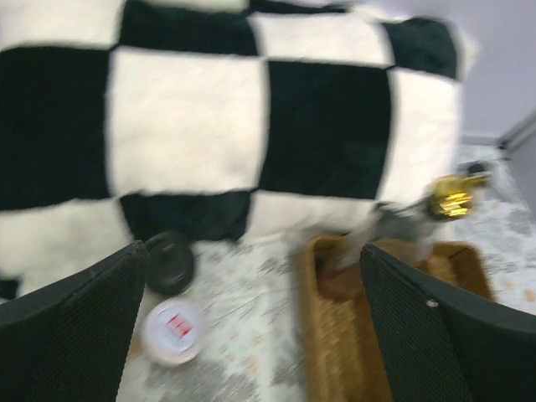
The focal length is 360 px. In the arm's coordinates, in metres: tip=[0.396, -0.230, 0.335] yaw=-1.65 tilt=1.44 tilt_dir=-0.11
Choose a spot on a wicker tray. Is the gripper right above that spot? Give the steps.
Wicker tray: pixel (346, 373)
Where the gripper would land: (196, 366)
Offset right in the image: about 0.184 m
Offset up in the image: about -0.004 m
Image right, in the arm's axes = (cos(yaw), sin(yaw)) = (cos(-1.65), sin(-1.65)) = (-0.079, -0.997)
Image up, in the arm's axes = (-sin(yaw), cos(yaw)) = (0.997, -0.079)
Move = offset right * image right + offset up * image up = 0.184 * (-0.079, -0.997) + (-0.004) * (0.997, -0.079) = (-0.019, -0.183) m
Target = tip + move = (0.396, -0.230) + (-0.019, -0.183) = (0.377, -0.413) m
Length of the move = sqrt((-0.019)^2 + (-0.183)^2) = 0.184 m
Lined up (within 0.02 m)? 0.184 >= 0.02, so no
